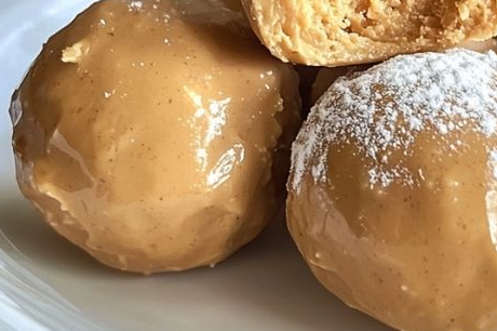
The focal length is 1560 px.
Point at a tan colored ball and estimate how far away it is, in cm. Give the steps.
Position in the image: (156, 132)
Endpoints: (13, 136), (296, 126)
Size in the image = √((296 - 13)² + (136 - 126)²) = 283 px
Actual size ≈ 3.6 cm
Depth = focal length × actual size / size in the image = 1560 × 3.6 / 283 = 19.8 cm
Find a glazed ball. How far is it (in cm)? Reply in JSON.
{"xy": [440, 194], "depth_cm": 18.5}
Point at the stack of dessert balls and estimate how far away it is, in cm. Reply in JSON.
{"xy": [411, 79], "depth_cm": 19.6}
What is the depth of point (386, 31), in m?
0.206
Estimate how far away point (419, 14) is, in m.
0.208
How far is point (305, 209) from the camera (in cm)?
19.2
